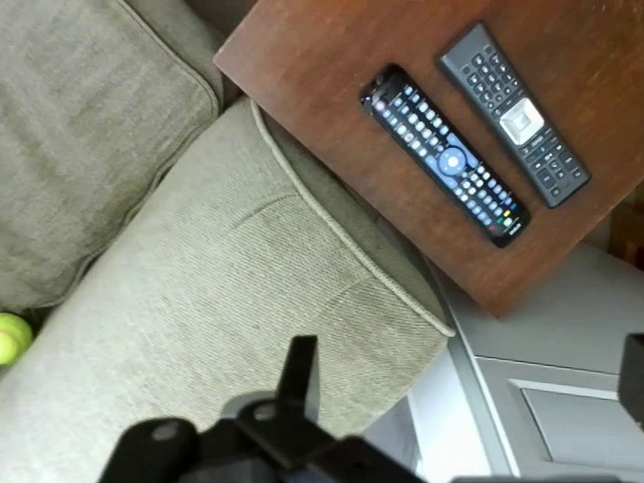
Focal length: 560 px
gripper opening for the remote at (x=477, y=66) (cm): 4.7
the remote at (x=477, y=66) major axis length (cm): 19.1
